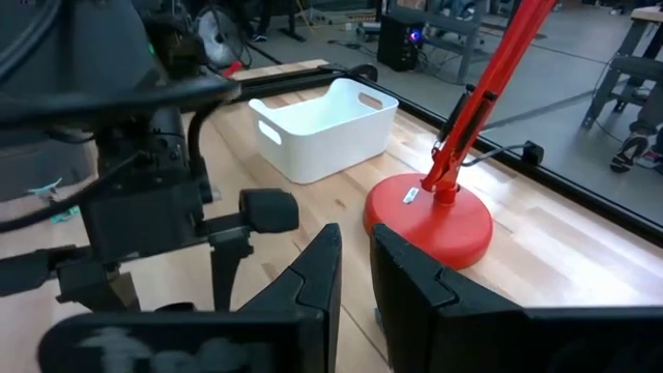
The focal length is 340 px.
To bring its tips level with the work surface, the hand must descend 19.7 cm.
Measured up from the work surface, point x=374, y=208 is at 2.5 cm.
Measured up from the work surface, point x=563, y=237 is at 0.0 cm.
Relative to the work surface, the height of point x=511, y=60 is 18.8 cm.
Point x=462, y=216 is 2.6 cm above the work surface.
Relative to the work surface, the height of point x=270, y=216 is 11.6 cm.
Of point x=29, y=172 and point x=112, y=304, point x=29, y=172 is lower.
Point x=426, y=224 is 2.6 cm above the work surface.
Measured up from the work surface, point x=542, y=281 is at 0.0 cm.
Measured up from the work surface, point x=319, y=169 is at 1.7 cm.
